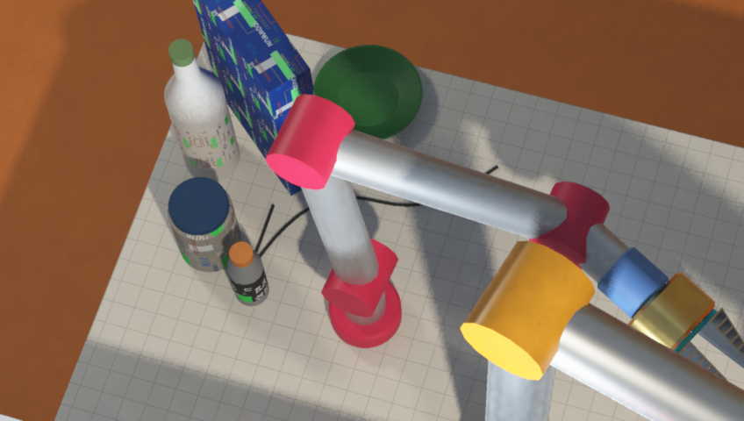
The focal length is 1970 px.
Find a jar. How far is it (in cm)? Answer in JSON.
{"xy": [203, 223], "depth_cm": 249.3}
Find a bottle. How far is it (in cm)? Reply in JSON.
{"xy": [200, 116], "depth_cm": 249.2}
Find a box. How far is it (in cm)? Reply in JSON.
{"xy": [253, 67], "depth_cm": 239.2}
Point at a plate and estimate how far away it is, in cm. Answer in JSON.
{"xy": [372, 89], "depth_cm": 270.5}
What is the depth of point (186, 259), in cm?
259.3
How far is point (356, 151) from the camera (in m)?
2.134
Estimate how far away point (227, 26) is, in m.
2.418
